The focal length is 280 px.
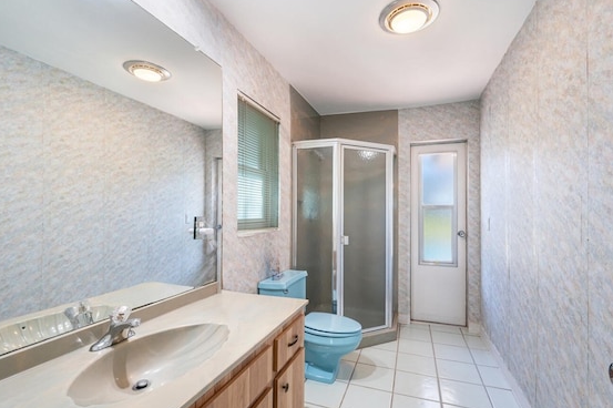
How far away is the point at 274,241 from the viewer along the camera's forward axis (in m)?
2.32

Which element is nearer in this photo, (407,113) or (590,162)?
(590,162)

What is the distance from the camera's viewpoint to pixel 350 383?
2059 millimetres

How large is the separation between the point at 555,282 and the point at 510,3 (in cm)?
155

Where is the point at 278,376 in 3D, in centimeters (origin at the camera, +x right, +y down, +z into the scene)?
(-11, 71, 115)

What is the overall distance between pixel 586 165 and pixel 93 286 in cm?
193

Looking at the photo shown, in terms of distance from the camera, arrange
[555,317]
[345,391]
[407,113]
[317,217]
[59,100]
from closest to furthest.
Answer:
[59,100] < [555,317] < [345,391] < [317,217] < [407,113]

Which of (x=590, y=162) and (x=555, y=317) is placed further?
(x=555, y=317)

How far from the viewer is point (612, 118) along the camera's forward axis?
0.94 meters

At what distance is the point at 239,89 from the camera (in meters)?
1.86

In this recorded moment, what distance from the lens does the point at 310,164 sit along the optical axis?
108 inches

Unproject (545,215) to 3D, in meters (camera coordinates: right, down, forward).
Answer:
(1.24, 0.06, 1.43)

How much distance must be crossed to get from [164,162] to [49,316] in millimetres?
732

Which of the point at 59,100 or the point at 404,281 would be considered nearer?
the point at 59,100

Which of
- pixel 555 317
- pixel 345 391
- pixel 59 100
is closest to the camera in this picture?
pixel 59 100

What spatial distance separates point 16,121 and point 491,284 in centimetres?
317

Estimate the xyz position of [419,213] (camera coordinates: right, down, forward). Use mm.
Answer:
(1326, 113, 3257)

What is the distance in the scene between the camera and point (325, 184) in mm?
2736

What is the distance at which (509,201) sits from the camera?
2.00 m

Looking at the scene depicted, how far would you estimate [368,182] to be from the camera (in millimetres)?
2866

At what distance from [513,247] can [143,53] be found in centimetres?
245

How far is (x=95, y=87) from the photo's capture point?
3.46 ft

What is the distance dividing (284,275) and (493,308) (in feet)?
6.11
